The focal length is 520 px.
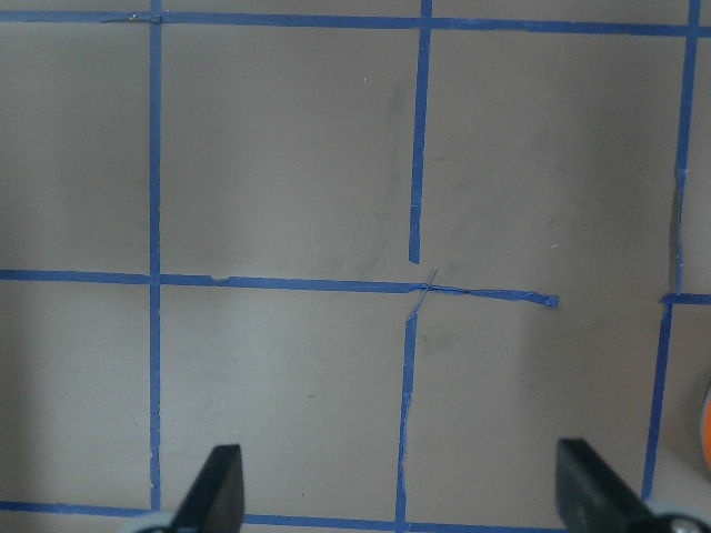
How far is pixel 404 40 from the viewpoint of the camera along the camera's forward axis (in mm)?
463

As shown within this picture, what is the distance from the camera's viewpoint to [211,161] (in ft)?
1.566

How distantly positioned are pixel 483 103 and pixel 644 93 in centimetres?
14.4

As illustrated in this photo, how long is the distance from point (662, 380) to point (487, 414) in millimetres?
167

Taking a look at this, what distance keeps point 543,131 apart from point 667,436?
0.312 meters

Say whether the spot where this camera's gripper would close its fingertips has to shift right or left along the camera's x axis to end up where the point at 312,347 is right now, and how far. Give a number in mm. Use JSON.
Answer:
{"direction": "left", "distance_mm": 54}

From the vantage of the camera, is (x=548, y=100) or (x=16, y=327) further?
(x=16, y=327)

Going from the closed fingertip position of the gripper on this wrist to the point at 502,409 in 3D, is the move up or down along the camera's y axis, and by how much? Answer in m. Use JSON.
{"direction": "down", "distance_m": 0.076}

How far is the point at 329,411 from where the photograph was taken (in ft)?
1.625

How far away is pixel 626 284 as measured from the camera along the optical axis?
477mm

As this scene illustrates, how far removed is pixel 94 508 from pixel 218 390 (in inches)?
6.95

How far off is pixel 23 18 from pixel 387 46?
1.093ft

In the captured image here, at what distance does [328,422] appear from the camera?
0.496 m

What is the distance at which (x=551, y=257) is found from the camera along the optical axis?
47.7 centimetres

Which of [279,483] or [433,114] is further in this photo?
[279,483]

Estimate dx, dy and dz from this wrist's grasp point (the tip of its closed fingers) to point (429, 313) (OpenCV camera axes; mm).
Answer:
(56, -15, 324)

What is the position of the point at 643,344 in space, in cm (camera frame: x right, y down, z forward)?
(26.8, 7.1, 48.1)

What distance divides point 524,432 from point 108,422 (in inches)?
15.85

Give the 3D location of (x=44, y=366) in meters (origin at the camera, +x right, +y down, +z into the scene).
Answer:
(-0.302, 0.095, 0.499)

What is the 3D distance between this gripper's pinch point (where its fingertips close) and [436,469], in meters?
0.369

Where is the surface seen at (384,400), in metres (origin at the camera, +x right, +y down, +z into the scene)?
(0.027, 0.126, 0.493)

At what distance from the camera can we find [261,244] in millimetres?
483

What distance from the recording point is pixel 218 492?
0.396 ft

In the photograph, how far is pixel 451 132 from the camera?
1.540ft

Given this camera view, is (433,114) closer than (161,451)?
Yes
